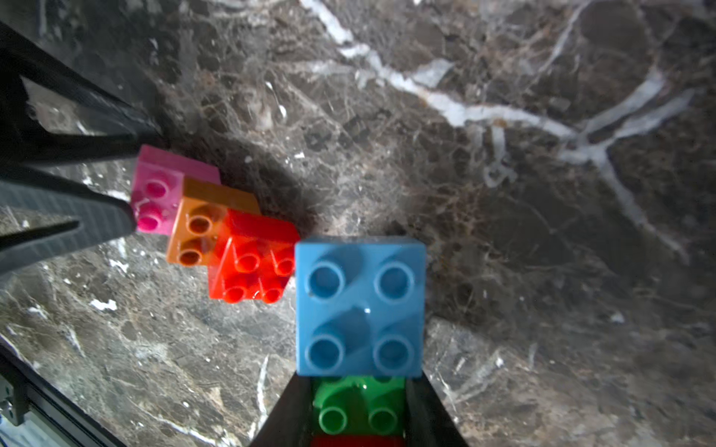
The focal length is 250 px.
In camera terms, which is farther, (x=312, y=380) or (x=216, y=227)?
(x=216, y=227)

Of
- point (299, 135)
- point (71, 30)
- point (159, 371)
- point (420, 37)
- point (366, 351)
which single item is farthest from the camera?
point (159, 371)

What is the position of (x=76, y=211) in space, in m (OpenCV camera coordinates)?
(-0.098, -0.006, 0.089)

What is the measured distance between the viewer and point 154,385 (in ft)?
0.650

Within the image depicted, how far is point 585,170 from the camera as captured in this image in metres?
0.087

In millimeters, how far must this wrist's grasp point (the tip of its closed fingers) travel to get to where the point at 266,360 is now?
84

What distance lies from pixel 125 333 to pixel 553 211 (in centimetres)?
28.3

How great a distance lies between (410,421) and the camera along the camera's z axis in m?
0.075

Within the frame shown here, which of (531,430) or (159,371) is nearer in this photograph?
(531,430)

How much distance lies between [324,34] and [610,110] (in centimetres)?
10.6

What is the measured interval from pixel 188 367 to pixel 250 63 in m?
0.189

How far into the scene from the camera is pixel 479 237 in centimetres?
10.2

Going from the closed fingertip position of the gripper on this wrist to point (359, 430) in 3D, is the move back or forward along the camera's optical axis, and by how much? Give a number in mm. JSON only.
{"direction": "back", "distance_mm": 19}

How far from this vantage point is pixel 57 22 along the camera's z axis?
14.6cm

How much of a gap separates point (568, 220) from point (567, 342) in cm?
4.7

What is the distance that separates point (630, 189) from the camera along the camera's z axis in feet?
0.278

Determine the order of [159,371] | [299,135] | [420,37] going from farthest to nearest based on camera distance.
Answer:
[159,371] > [299,135] > [420,37]

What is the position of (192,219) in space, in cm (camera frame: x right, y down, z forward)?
(-6.6, -0.4, 10.2)

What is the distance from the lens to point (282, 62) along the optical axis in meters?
0.111

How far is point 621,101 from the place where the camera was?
81mm

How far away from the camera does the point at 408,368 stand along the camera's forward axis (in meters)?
0.068

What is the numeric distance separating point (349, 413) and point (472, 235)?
7.6 cm

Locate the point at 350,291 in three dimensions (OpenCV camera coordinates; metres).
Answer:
(-0.001, 0.015, 0.067)

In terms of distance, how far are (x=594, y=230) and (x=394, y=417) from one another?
0.303 feet

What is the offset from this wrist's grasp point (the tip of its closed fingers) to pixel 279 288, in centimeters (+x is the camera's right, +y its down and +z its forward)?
(-3.5, -2.6, 1.9)

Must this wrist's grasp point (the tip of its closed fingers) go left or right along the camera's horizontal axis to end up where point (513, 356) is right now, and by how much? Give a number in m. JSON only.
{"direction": "right", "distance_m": 0.068}

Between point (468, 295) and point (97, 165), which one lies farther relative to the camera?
point (97, 165)
